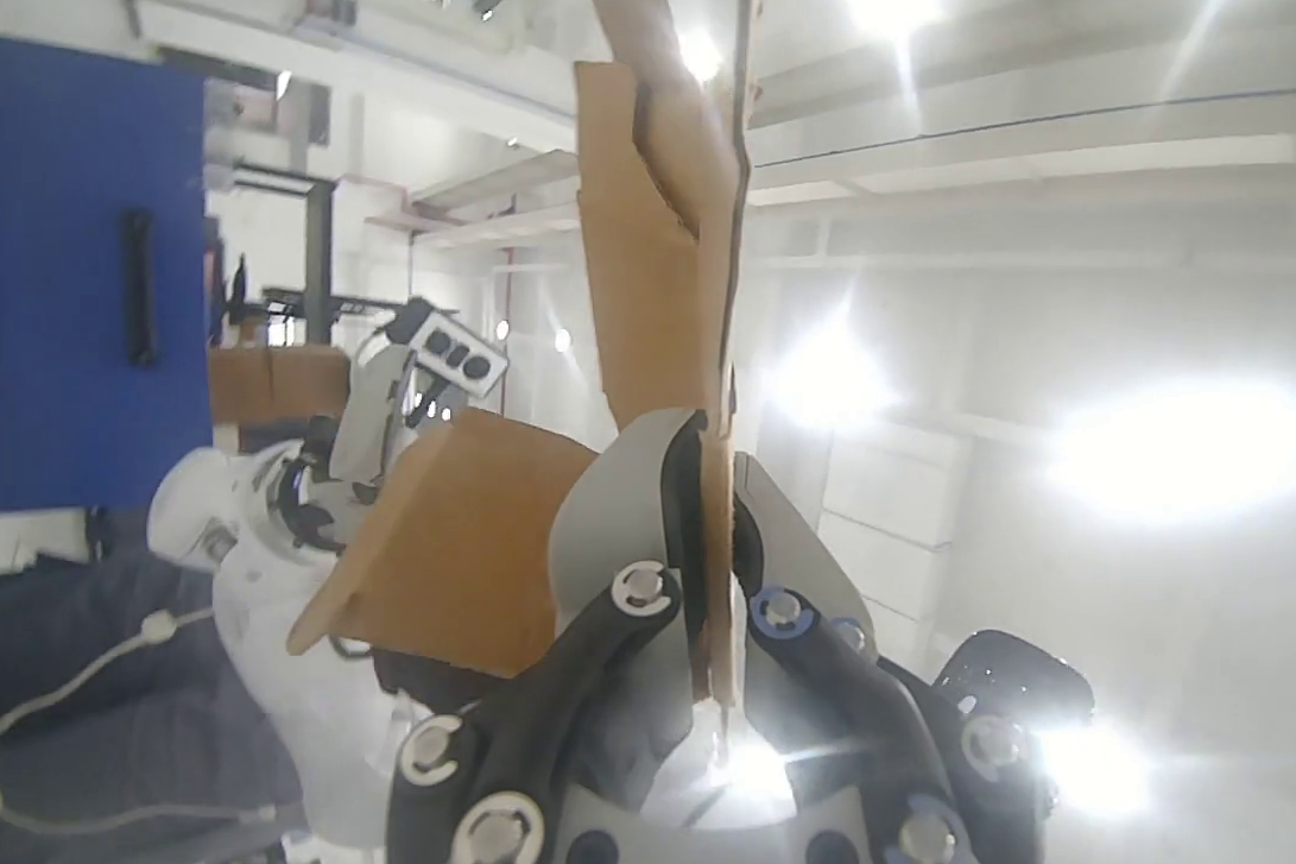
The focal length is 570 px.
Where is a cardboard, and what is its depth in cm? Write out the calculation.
Pixel: (255, 385)
Endpoints: (278, 347), (281, 418)
Span in pixels = sqrt((281 - 278)^2 + (418 - 347)^2) = 71 px
Physical span ≈ 8.6 cm
Depth = focal length * physical span / span in pixels = 570 * 8.6 / 71 = 69.0 cm
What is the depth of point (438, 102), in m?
5.188
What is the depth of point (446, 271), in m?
7.607
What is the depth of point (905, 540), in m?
5.687
